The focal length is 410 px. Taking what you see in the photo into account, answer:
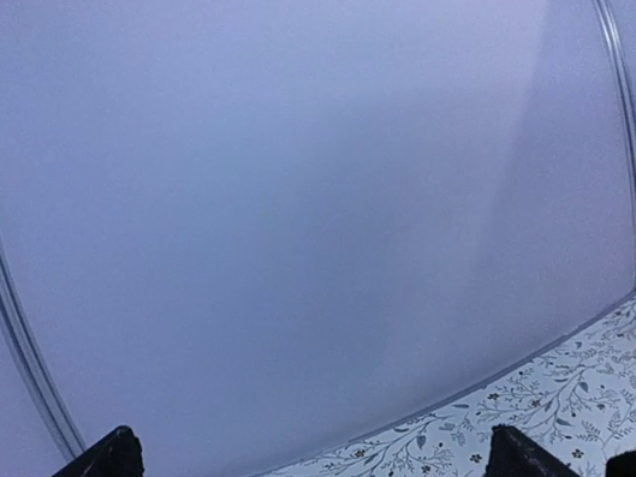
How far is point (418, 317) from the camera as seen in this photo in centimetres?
60.9

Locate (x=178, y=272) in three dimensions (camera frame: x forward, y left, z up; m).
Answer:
(0.512, 0.182, -0.043)

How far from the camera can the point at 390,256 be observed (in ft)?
1.923

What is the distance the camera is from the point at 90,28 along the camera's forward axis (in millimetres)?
444

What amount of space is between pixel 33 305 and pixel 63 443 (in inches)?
8.16

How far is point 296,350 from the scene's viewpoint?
22.18 inches

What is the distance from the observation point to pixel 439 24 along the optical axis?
1.871ft

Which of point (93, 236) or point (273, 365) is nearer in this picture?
point (93, 236)

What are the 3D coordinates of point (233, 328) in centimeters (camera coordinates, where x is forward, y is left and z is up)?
(53.8, 11.4, -12.2)

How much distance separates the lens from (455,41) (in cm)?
58.0

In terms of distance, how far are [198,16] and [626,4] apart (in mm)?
858

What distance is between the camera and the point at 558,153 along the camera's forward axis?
2.158 feet

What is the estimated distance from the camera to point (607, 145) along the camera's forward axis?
69.8 cm

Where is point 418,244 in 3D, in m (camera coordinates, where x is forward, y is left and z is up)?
(0.596, -0.150, -0.009)

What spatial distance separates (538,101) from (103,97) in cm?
69.6

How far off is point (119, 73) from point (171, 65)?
0.230 feet

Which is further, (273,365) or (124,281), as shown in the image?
(273,365)

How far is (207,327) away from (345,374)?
21.5 cm

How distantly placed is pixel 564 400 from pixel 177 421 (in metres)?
0.585

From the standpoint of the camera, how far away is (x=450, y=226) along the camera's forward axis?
1.994 feet

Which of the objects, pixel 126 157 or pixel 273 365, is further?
pixel 273 365
